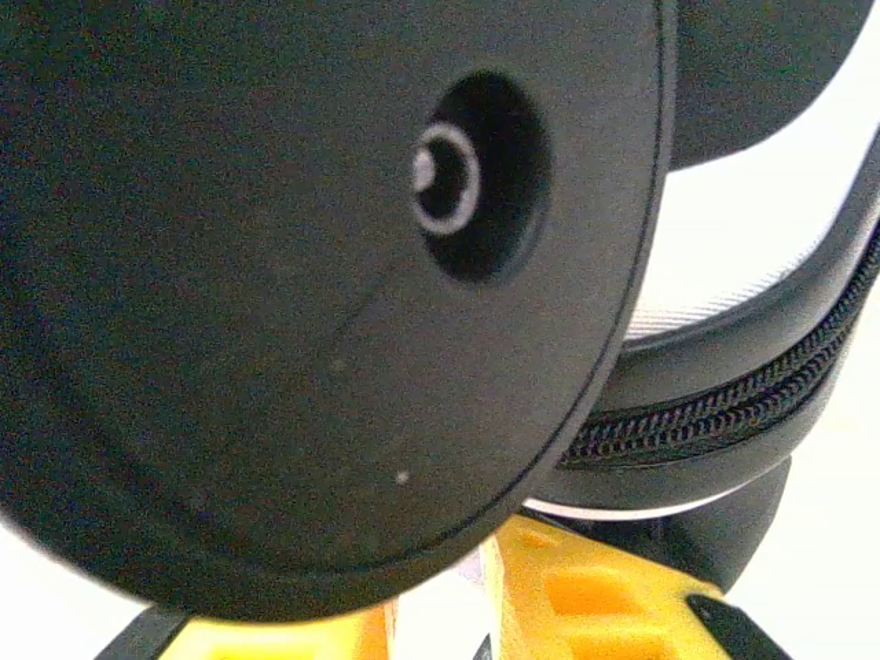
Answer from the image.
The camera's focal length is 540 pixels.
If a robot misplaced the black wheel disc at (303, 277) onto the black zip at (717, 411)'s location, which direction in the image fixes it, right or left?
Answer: left
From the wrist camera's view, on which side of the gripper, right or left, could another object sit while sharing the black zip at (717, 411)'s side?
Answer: right
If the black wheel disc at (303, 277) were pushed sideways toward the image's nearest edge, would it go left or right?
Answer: left
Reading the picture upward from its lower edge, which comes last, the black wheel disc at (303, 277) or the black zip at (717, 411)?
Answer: the black wheel disc
